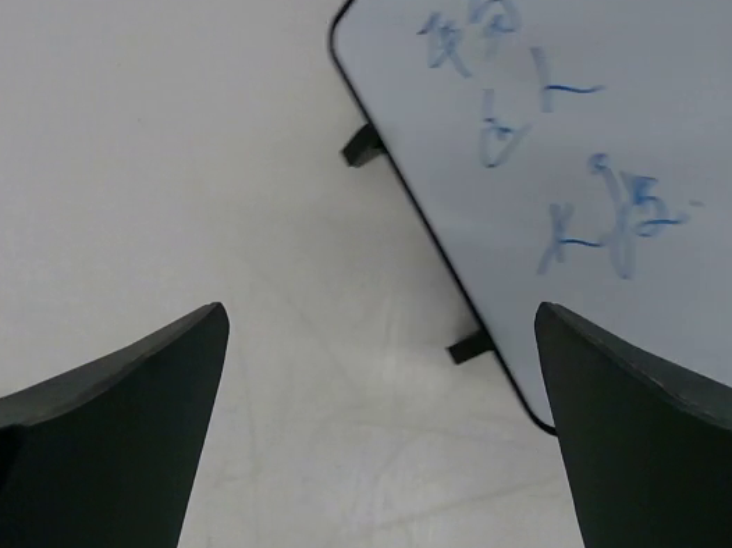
In the gripper's forward direction, the gap from the tips to the board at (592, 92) measures 13.5 centimetres.
To line the gripper up with the board, it needs to move 9.7 centimetres right.
